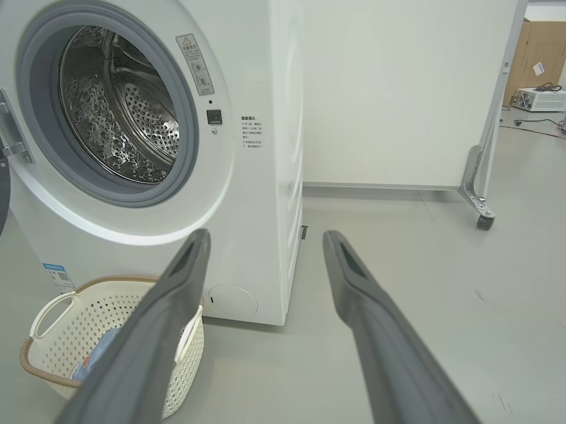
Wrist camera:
camera to the surface at x=530, y=378 distance pls
Use centimetres.
Answer:
52.5
Estimate the distance that separates the surface at x=219, y=388 and the surface at x=382, y=270. Use centimetres.
Answer:
51.4
Point to the cardboard box.
Answer:
x=547, y=52
